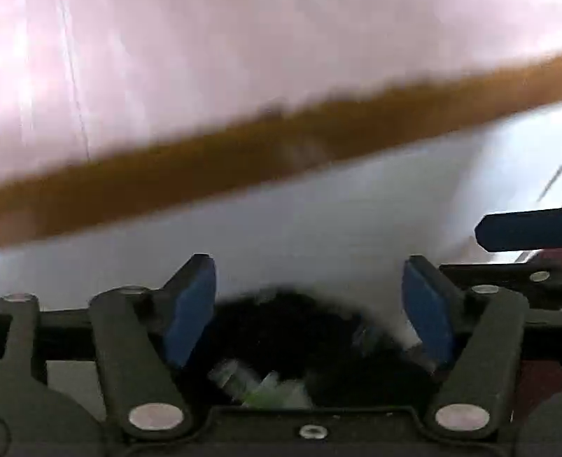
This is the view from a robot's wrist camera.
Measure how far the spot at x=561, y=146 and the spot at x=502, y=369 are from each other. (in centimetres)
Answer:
46.7 cm
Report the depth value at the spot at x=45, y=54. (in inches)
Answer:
8.4 in
